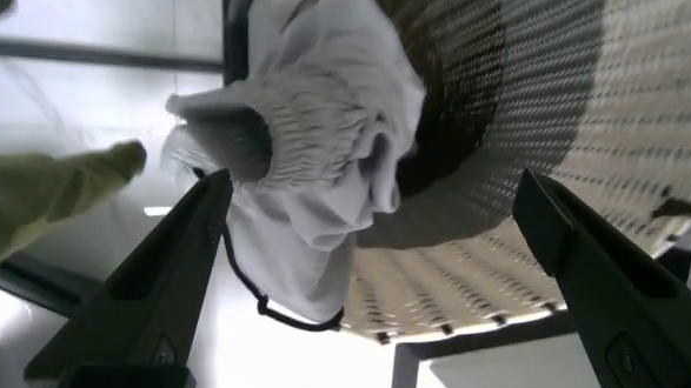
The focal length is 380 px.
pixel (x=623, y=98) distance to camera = 38.5 cm
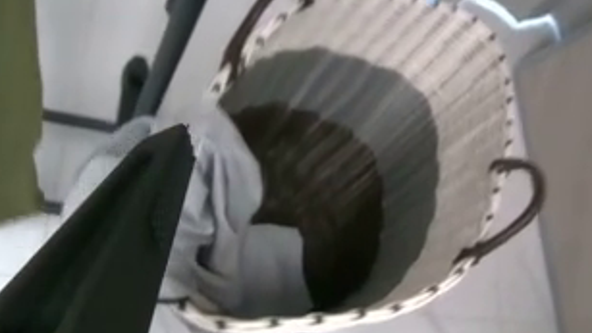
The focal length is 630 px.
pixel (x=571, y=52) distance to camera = 128.7 cm
